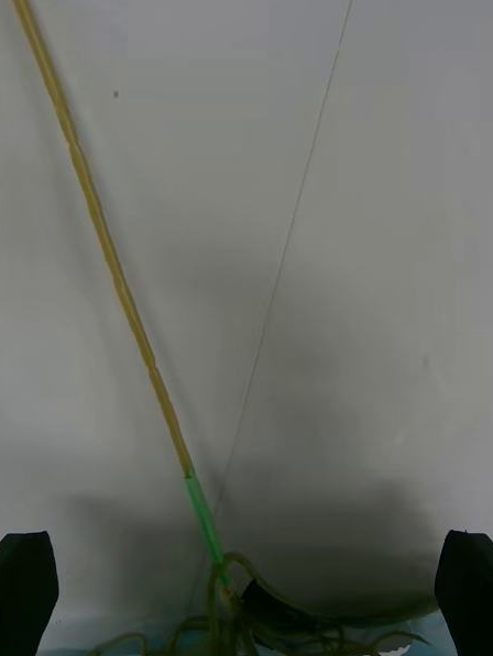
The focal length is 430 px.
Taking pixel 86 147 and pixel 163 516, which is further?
pixel 163 516

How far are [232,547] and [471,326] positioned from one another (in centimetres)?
10.8

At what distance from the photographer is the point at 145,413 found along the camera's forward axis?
12.4 centimetres

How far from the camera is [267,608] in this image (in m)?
0.134

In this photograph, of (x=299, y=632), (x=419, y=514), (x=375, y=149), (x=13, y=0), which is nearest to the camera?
(x=13, y=0)

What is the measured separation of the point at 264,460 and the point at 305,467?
1.4 cm

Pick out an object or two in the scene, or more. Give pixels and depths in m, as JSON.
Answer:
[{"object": "table", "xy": [373, 200], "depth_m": 0.110}, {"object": "long straw-coloured stem", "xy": [113, 267], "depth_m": 0.106}]

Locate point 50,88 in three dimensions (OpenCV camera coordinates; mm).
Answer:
(-41, -50, 90)

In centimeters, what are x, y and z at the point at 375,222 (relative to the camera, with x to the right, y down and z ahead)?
(3.4, -2.8, 11.2)

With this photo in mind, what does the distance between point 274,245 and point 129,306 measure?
0.040 m

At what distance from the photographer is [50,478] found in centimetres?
12.7

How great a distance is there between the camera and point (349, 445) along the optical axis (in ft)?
0.459

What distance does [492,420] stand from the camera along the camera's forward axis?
0.145m

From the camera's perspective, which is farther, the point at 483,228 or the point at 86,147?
the point at 483,228

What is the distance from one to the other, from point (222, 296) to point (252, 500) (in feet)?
0.238

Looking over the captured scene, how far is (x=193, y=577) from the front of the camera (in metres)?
0.153

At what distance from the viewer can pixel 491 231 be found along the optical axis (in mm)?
118

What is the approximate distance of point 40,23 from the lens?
0.282 feet
